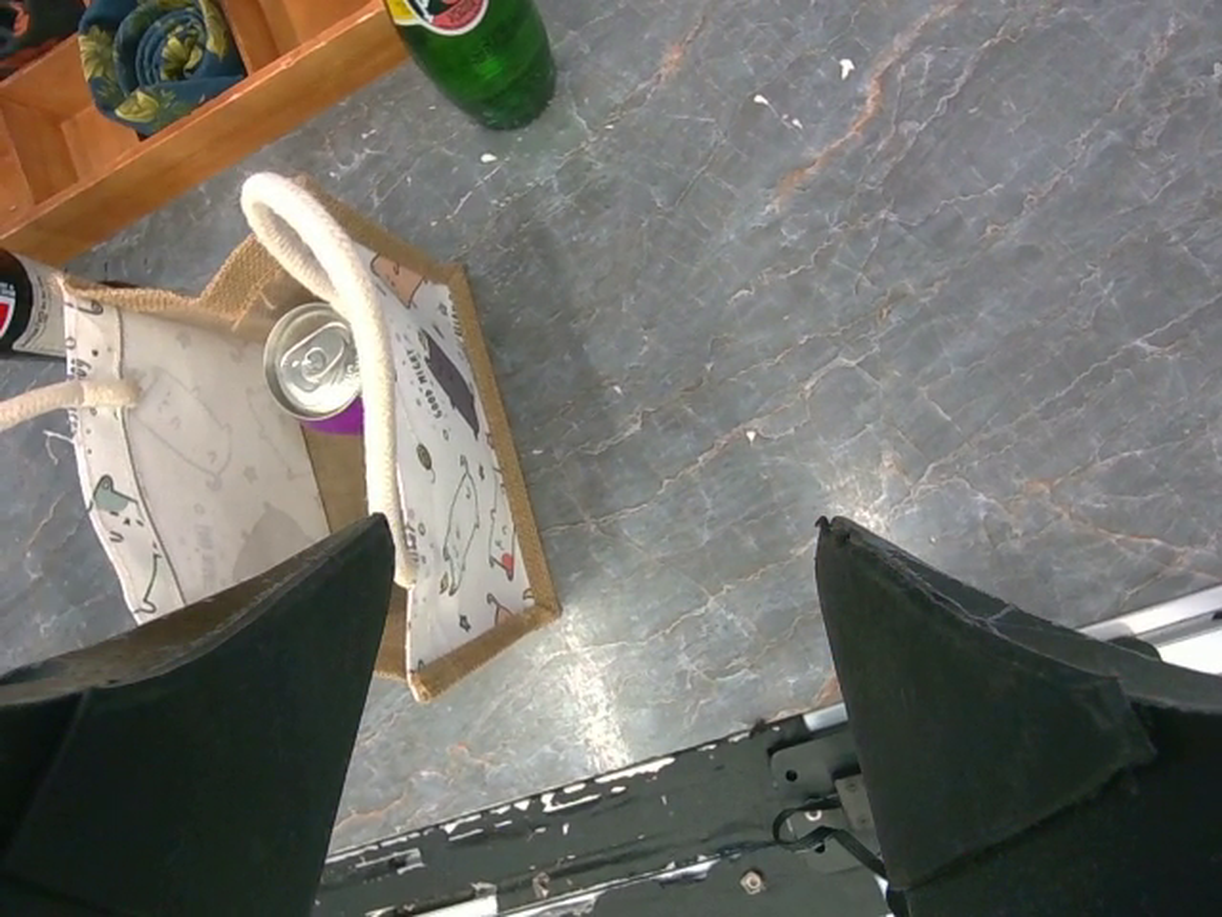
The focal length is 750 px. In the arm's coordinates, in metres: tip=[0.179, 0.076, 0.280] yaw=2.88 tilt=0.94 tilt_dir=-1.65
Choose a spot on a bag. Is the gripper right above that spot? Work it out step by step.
Bag: at (205, 486)
Going straight down, the gripper lands at: (723, 505)
Offset right in the image ≈ -0.257 m
Offset up in the image ≈ 0.011 m
Image right, in the arm's axes = (cos(yaw), sin(yaw)) = (cos(2.88), sin(2.88)) = (-0.966, 0.259)
Image up, in the arm's axes = (-sin(yaw), cos(yaw)) = (-0.259, -0.966)
Move = offset right × image right + offset up × image up = -0.257 × (-0.966, 0.259) + 0.011 × (-0.259, -0.966) = (0.245, -0.077) m
Goal = tip + move = (0.179, 0.076) + (0.245, -0.077) = (0.424, -0.001) m
Distance to move = √(0.245² + (-0.077)²) = 0.257 m
Lined up (within 0.02 m)? 0.257 ≥ 0.02, so no
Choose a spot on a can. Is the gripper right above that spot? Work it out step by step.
Can: at (312, 367)
Going straight down, the gripper lands at: (723, 505)
Offset right in the image ≈ -0.176 m
Offset up in the image ≈ 0.066 m
Image right, in the arm's axes = (cos(yaw), sin(yaw)) = (cos(2.88), sin(2.88)) = (-0.966, 0.259)
Image up, in the arm's axes = (-sin(yaw), cos(yaw)) = (-0.259, -0.966)
Move = offset right × image right + offset up × image up = -0.176 × (-0.966, 0.259) + 0.066 × (-0.259, -0.966) = (0.153, -0.109) m
Goal = tip + move = (0.179, 0.076) + (0.153, -0.109) = (0.332, -0.033) m
Distance to move = √(0.153² + (-0.109)²) = 0.188 m
Lined up (within 0.02 m)? 0.188 ≥ 0.02, so no
